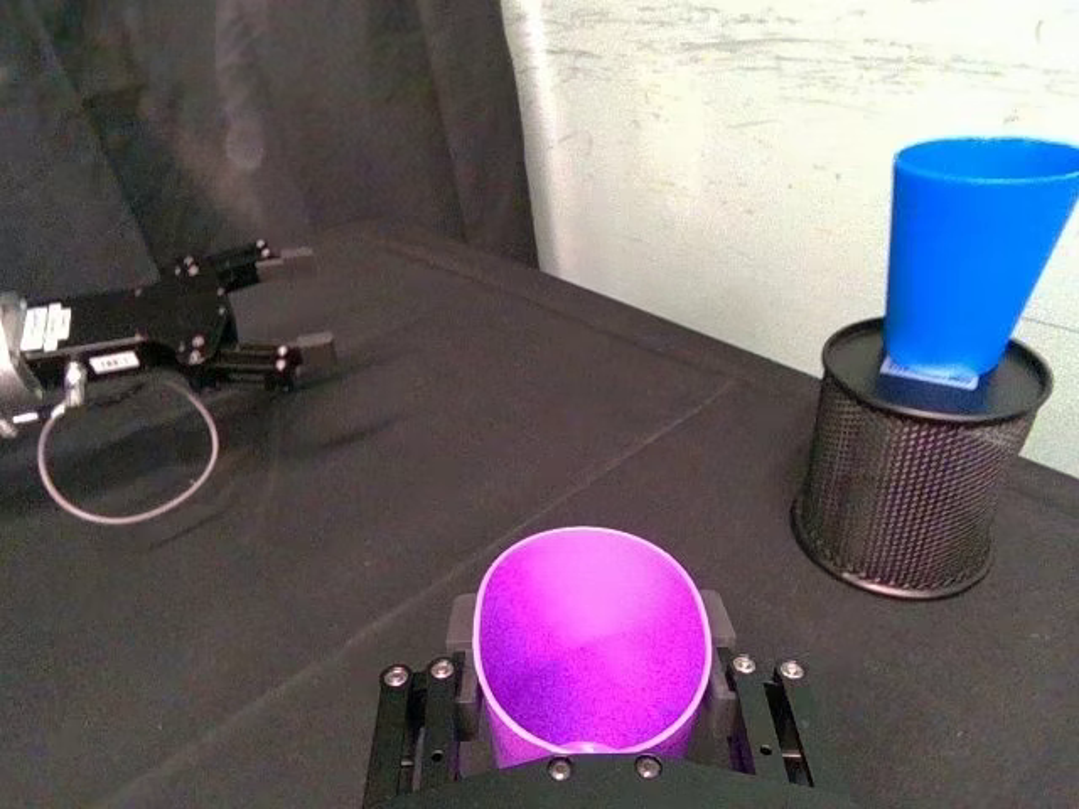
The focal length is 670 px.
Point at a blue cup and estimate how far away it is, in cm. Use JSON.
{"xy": [983, 206], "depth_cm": 22.4}
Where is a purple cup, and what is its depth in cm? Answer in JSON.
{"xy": [590, 631], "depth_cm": 17.2}
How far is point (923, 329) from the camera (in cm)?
26.3
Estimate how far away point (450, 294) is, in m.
0.636
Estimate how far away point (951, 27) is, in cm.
53.0
